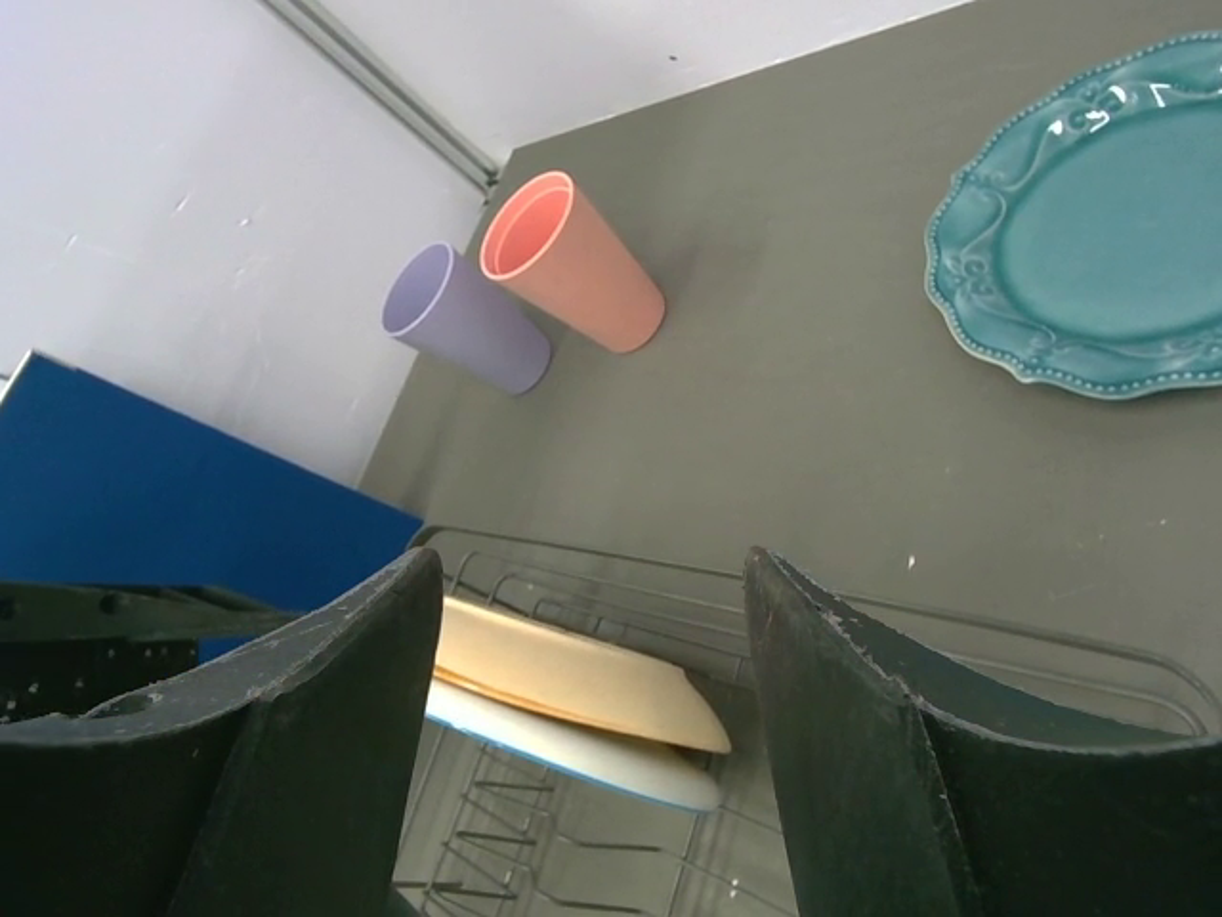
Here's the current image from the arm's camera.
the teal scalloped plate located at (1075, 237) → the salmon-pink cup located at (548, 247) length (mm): 300
